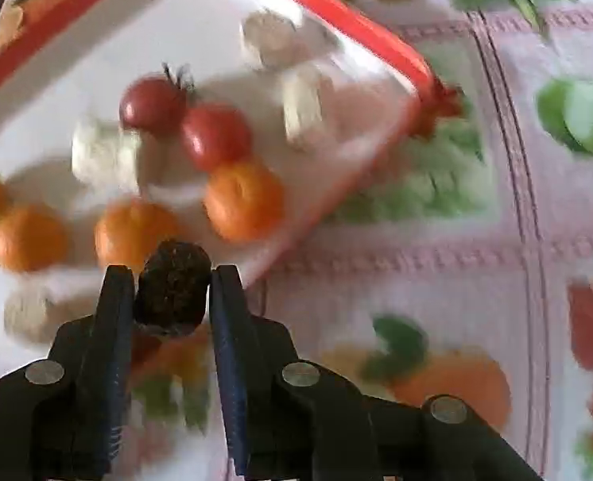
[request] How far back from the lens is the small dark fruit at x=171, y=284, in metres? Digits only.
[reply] 0.117
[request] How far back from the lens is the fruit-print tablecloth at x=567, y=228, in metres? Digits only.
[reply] 0.195
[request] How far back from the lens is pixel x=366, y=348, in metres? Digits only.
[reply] 0.195
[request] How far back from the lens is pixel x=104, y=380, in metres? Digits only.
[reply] 0.077
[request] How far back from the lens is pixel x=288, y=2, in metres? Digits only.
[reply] 0.240
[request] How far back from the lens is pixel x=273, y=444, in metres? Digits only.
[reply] 0.074
